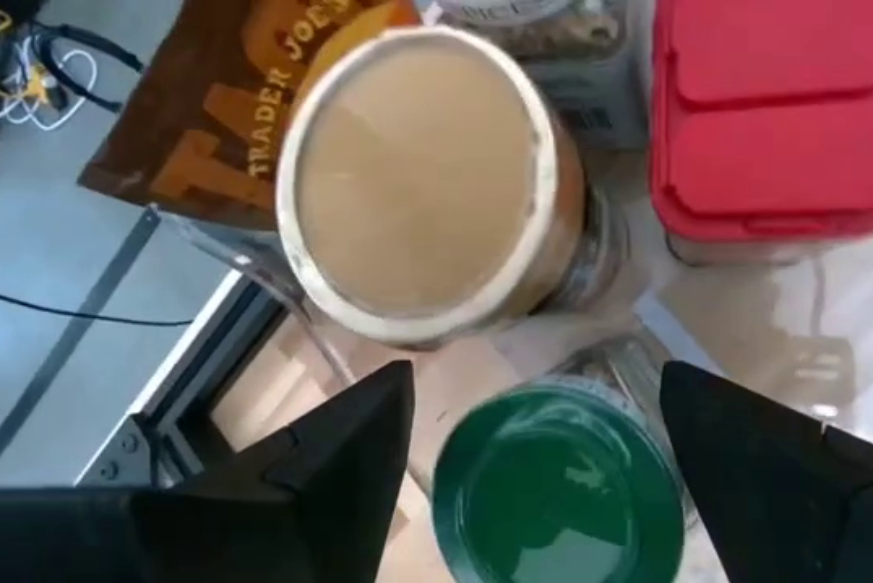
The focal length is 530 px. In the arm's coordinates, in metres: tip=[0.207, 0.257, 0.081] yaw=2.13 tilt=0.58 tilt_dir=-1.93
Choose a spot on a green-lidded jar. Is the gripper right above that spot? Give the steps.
Green-lidded jar: at (557, 486)
Where the gripper would land: (541, 388)
Error right in the picture ≈ 0.008 m
Error up in the picture ≈ -0.015 m
Picture right, in the arm's axes = (cos(yaw), sin(yaw)) = (cos(2.13), sin(2.13)) = (-0.531, 0.848)
Picture up, in the arm's axes = (-sin(yaw), cos(yaw)) = (-0.848, -0.531)
Move = error right × picture right + error up × picture up = 0.008 × (-0.531, 0.848) + (-0.015) × (-0.848, -0.531) = (0.008, 0.015) m
Goal = tip + move = (0.207, 0.257) + (0.008, 0.015) = (0.215, 0.272) m
Distance to move = √(0.008² + 0.015²) = 0.017 m
Lined up (within 0.02 m)? 0.017 < 0.02, so yes
